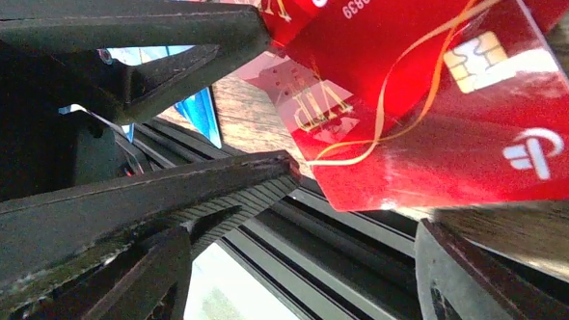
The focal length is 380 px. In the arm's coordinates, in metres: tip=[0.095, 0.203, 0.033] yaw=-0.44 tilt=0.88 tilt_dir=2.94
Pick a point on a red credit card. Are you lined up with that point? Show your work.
Red credit card: pixel (500, 131)
Where the gripper would land if lowered straight down: (371, 194)
Gap right in the image: about 0.026 m
Gap up in the image: about 0.040 m
Image right, in the arm's axes = (cos(yaw), sin(yaw)) = (cos(-0.44), sin(-0.44)) = (0.905, -0.426)
Image up, in the arm's axes = (-sin(yaw), cos(yaw)) = (0.426, 0.905)
Move = gap right * image right + gap up * image up = 0.026 * (0.905, -0.426) + 0.040 * (0.426, 0.905) = (0.041, 0.025) m
New position = tip + move = (0.095, 0.203) + (0.041, 0.025) = (0.136, 0.228) m
Distance to move = sqrt(0.041^2 + 0.025^2) = 0.048 m
Lined up (within 0.02 m)? 0.048 >= 0.02, so no
